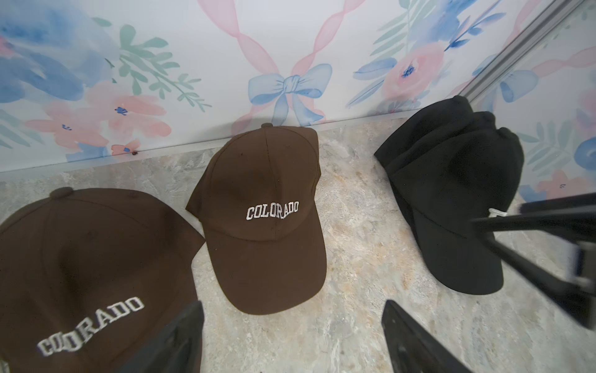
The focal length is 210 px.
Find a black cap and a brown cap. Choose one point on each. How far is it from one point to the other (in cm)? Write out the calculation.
Black cap: at (454, 174), depth ≈ 33.2 cm
Brown cap: at (251, 202), depth ≈ 26.2 cm
Offset across the image ≈ 31.1 cm
Depth offset = 33.2 - 26.2 = 7.0 cm
Distance = sqrt(offset across the image^2 + depth offset^2) = sqrt(31.1^2 + 7.0^2) = 31.9 cm
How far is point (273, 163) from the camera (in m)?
0.244
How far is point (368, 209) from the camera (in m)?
0.361
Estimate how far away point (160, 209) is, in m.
0.231
